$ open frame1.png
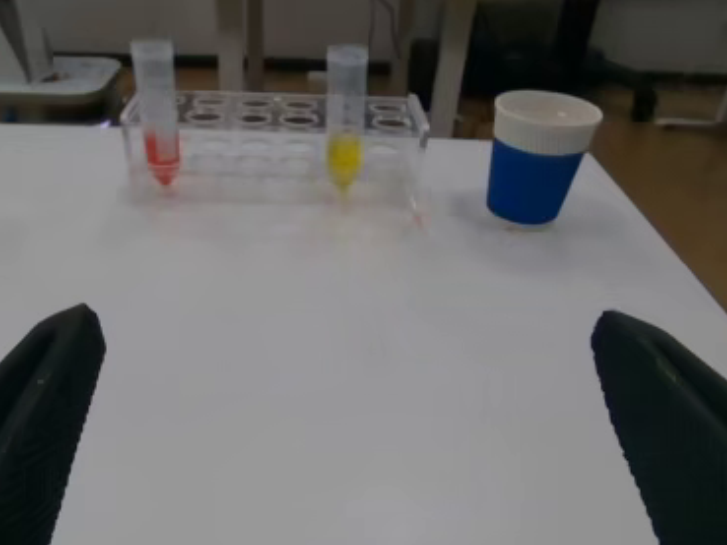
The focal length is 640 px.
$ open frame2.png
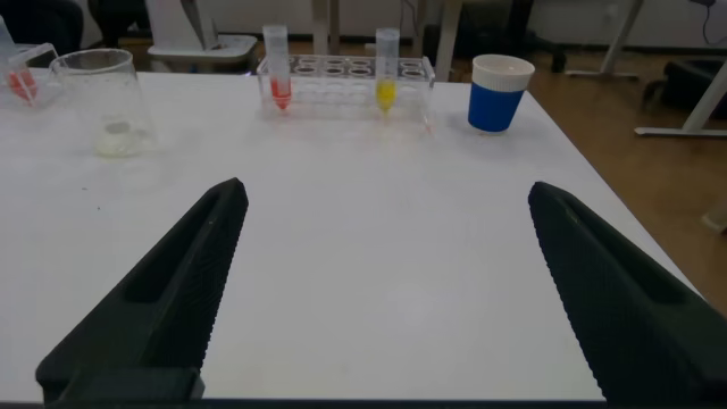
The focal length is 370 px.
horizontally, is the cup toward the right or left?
right
